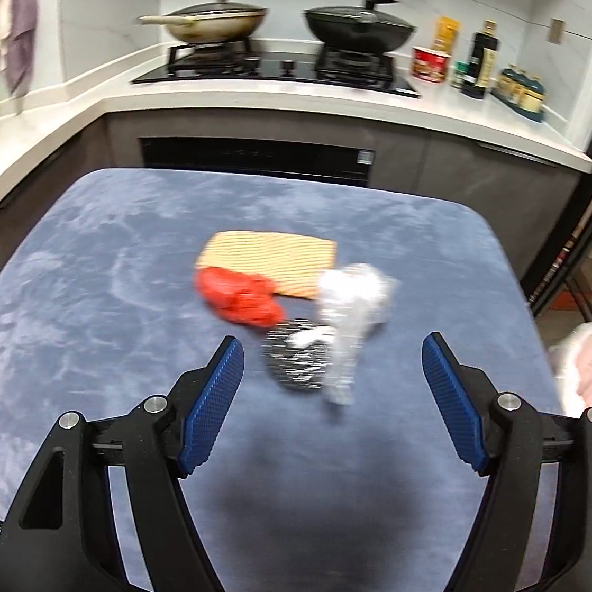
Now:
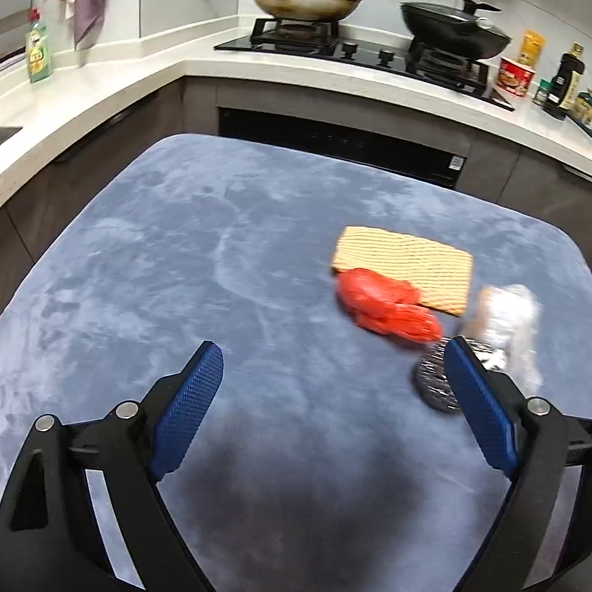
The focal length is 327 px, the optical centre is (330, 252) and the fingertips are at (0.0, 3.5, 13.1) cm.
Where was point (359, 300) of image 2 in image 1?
[207, 294]
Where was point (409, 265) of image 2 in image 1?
[272, 259]
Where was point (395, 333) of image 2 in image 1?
[243, 320]
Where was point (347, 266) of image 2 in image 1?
[211, 267]
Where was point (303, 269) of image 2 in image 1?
[180, 274]
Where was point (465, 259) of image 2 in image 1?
[328, 247]
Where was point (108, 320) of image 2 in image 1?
[35, 332]
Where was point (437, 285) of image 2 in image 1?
[296, 275]
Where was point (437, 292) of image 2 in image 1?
[295, 281]
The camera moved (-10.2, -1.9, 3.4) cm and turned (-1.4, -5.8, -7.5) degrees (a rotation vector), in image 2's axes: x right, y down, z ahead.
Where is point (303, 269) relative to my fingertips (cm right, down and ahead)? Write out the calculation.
Match in image 1: (180, 274)
Lens distortion: too large to triangulate
Depth ≈ 30.0 cm
Right of the camera = (x − centre x) × depth / focal length = (303 − 330) × 30.0 / 327 = -2.5 cm
Down from the camera = (y − centre y) × depth / focal length = (269 − 252) × 30.0 / 327 = 1.6 cm
From the fingertips = (right, down, depth) − fingertips = (-2.5, 1.6, 30.0) − (0.0, 3.5, 13.1) = (-2.5, -1.9, 16.9) cm
Is that point where the fingertips would close? no
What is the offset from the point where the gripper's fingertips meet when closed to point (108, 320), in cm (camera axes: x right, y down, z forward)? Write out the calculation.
Match in image 1: (35, 332)
Lens distortion: too large to triangulate
Depth ≈ 22.3 cm
Right of the camera ≈ -18.6 cm
Down from the camera ≈ 5.7 cm
From the fingertips = (right, down, depth) − fingertips = (-18.6, 5.7, 22.3) − (0.0, 3.5, 13.1) = (-18.6, 2.2, 9.2) cm
Is that point where the fingertips would close? no
